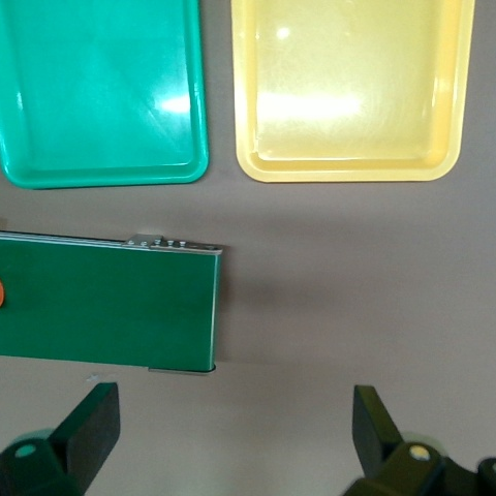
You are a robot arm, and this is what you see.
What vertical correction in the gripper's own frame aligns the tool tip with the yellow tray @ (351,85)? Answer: Up 0.219 metres.
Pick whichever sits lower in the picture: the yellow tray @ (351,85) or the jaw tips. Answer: The jaw tips.
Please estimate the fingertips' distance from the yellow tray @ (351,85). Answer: Approximately 0.422 metres.
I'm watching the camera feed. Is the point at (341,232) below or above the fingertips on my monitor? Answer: Above.
